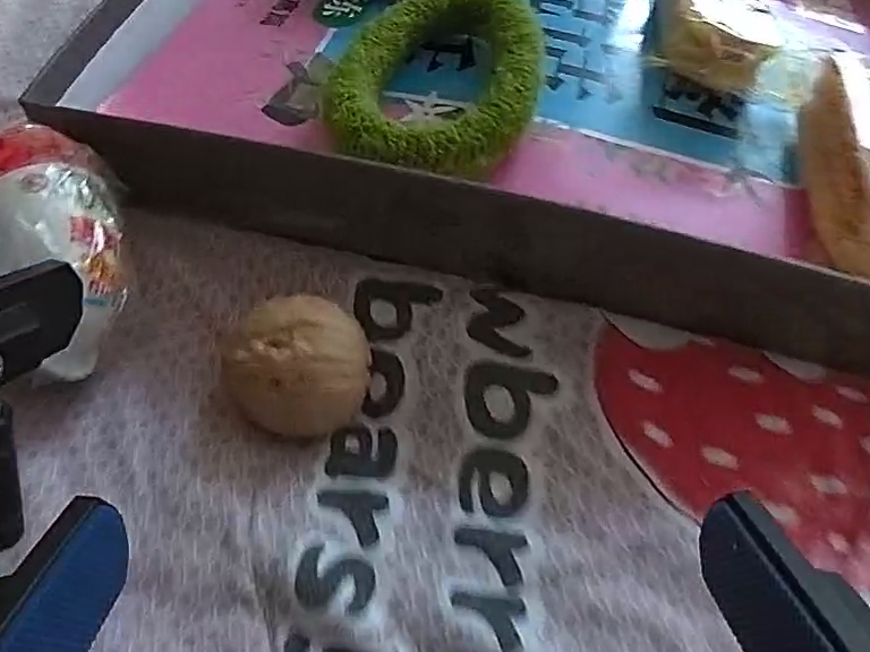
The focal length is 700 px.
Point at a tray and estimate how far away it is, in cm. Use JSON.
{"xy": [538, 246], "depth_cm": 16.6}
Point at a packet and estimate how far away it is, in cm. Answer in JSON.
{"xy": [35, 233], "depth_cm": 13.7}
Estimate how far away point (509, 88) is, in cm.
18.7
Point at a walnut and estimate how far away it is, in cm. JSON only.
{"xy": [296, 365], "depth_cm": 14.7}
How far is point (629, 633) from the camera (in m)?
0.126
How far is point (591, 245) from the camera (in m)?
0.160
